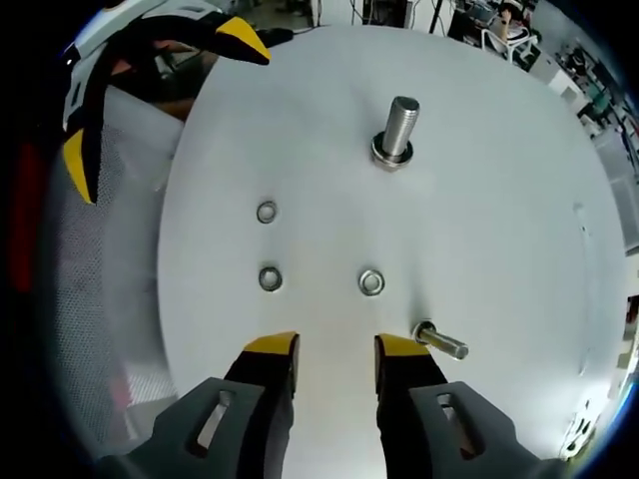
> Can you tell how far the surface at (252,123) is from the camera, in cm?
It's 19.0 centimetres away.
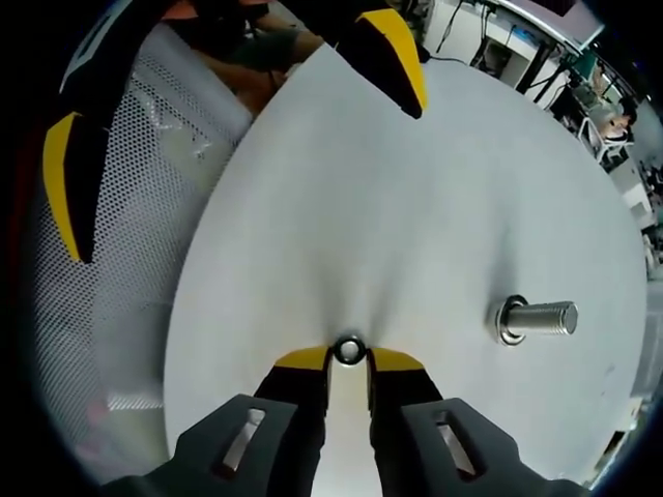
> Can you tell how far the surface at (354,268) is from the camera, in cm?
It's 13.4 centimetres away.
